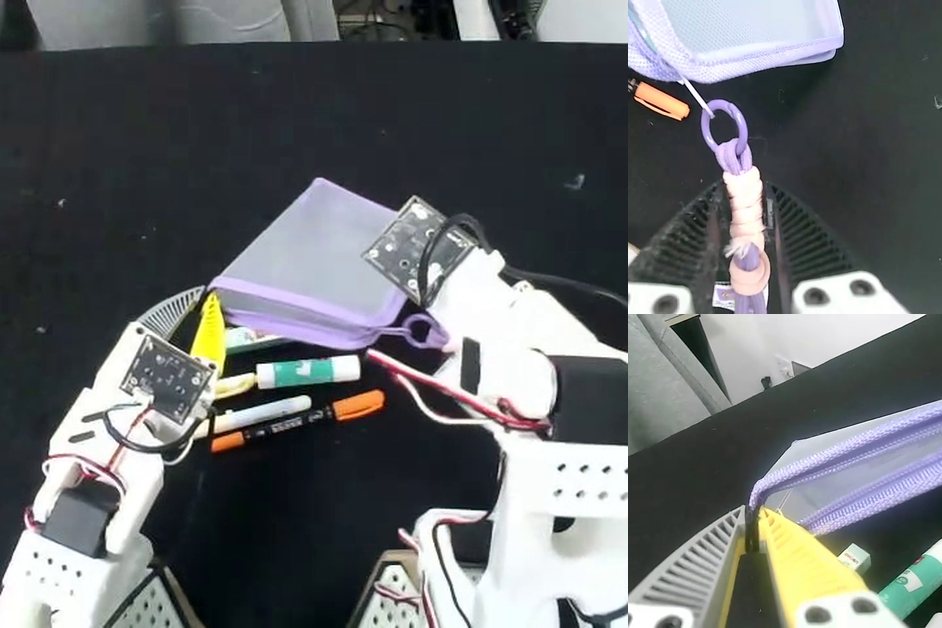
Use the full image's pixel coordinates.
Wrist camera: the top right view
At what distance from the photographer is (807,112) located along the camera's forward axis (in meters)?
0.288

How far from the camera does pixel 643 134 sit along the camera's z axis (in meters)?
0.239

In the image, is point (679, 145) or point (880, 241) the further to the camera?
point (880, 241)

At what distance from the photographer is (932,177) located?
0.357 m

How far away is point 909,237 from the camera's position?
0.358 meters

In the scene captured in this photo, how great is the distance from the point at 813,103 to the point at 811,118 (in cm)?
1.5

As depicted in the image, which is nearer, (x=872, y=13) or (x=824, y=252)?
(x=824, y=252)

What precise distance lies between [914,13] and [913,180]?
179 millimetres

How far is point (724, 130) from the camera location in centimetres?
26.1

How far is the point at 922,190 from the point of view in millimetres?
355

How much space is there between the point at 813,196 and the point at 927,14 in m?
0.226

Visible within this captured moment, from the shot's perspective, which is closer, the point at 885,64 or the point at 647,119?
the point at 647,119

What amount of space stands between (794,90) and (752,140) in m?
0.062

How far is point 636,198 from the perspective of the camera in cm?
24.5

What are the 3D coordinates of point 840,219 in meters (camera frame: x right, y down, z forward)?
(0.059, 0.067, 0.320)

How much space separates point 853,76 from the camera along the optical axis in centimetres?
30.1

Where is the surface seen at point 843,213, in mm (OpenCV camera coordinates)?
(62, 59, 320)
